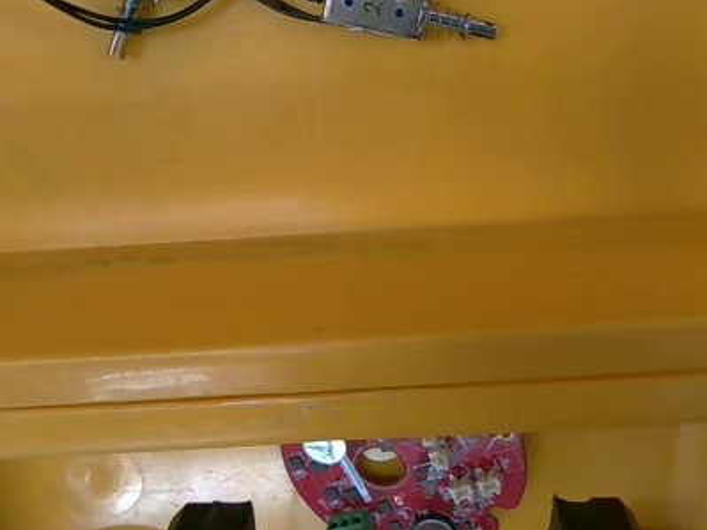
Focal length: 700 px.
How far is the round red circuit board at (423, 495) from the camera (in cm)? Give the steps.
True size ≈ 8.4 cm
Edge pixels: (305, 500), (523, 492)
Apparent size = √((523 - 305)² + (500 - 492)²) = 218 px
Depth = focal length × true size / apparent size = 700 × 8.4 / 218 = 27.0 cm
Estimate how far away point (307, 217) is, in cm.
23.8
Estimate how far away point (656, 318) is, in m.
0.180
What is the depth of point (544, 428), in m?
0.188
